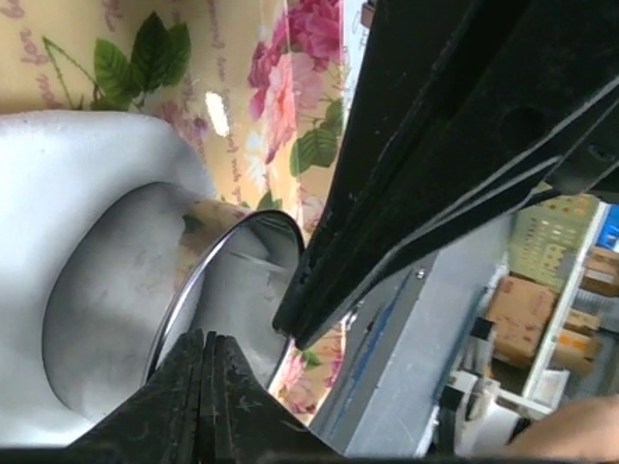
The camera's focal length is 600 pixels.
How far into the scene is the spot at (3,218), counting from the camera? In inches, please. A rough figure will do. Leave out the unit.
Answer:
4
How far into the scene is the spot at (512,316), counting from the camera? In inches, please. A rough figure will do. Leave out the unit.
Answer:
155
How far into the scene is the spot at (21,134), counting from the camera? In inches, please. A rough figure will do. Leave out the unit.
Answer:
4
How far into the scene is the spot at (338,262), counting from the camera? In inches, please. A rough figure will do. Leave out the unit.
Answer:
6
